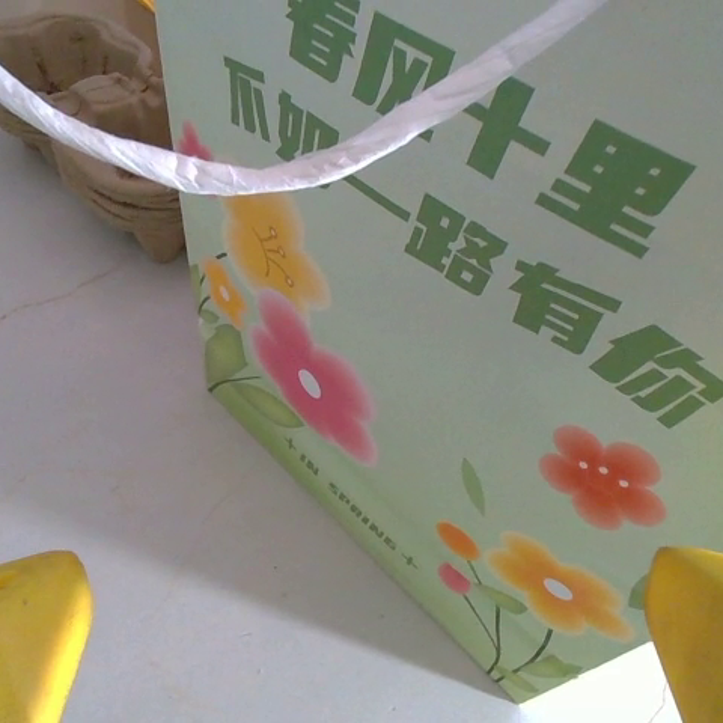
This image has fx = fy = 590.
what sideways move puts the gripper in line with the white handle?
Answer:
0.1 cm left
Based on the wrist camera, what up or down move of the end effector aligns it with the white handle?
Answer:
5.8 cm up
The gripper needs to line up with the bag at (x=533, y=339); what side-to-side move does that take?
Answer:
3.7 cm right
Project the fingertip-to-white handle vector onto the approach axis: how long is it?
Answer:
about 5.2 cm
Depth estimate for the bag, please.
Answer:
about 13.0 cm
